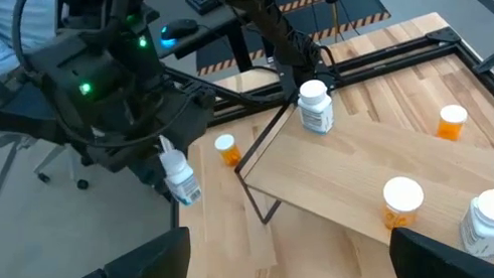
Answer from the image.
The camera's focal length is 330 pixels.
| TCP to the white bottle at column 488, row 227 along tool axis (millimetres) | 211 |
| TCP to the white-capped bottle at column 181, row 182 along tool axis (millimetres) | 355 |
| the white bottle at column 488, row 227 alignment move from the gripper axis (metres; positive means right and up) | 0.230, -0.110 |
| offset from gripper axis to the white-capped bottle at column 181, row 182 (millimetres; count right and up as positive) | -132, -114 |
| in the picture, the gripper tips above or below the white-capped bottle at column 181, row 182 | below |
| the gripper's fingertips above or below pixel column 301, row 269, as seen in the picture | above |
